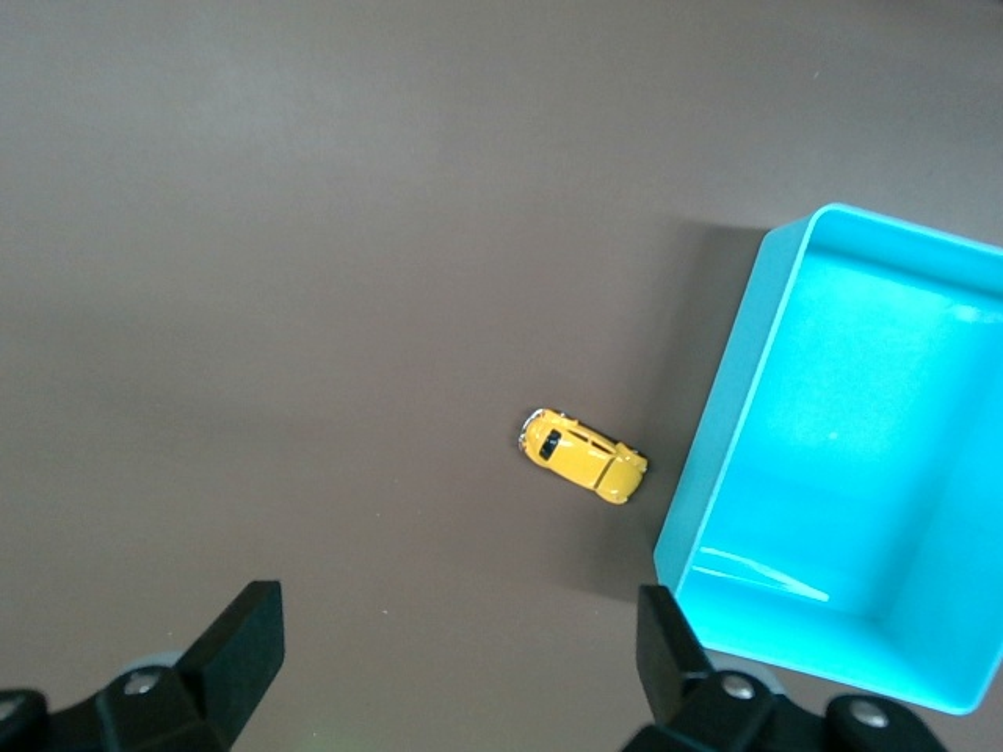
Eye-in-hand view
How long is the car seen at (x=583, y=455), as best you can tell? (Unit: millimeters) 109
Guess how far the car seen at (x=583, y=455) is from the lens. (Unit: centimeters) 49.2
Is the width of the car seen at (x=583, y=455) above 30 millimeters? yes
